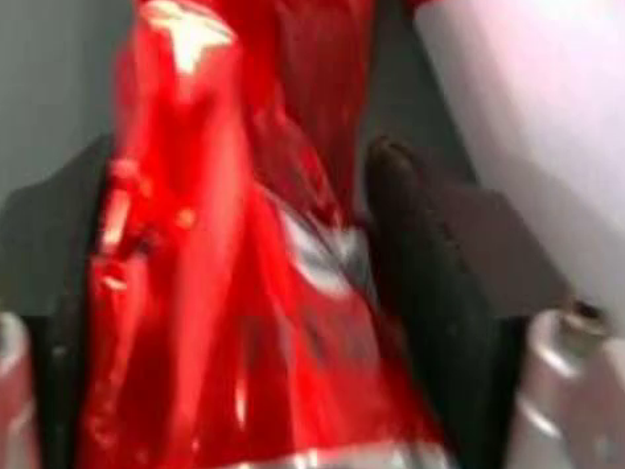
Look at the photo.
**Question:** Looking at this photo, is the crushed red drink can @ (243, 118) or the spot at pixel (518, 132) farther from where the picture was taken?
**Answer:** the spot at pixel (518, 132)

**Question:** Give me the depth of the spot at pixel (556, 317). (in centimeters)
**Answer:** 9.4 centimeters

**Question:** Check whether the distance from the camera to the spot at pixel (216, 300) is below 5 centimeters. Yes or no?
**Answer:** no

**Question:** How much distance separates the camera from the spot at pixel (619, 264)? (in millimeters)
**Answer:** 112 millimeters

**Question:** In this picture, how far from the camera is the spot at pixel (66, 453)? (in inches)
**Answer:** 3.5 inches

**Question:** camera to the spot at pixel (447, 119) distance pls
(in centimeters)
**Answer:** 17.2 centimeters

